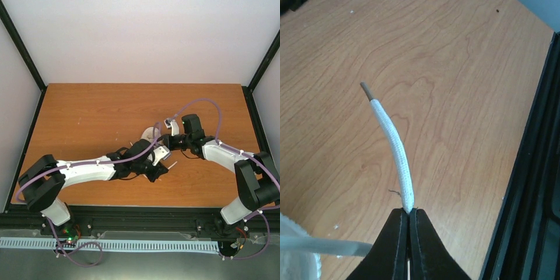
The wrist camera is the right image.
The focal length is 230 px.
Right now, the black rail at (549, 175) is 9.7 inches from the gripper tips.
